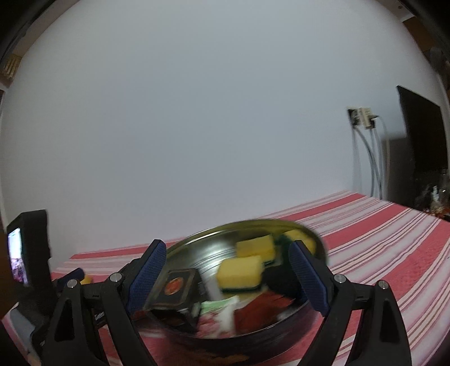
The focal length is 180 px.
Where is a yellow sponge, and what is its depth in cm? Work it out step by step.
Position in the image: (263, 247)
Endpoints: (236, 254), (274, 247)
Size in the image = sqrt((274 - 236)^2 + (254 - 247)^2) = 39 px
Actual size: about 6.8 cm
Depth = focal length * actual size / size in the image = 180 * 6.8 / 39 = 31.4 cm
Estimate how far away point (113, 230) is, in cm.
49.9
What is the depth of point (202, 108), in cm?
47.6
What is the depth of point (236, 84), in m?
0.46
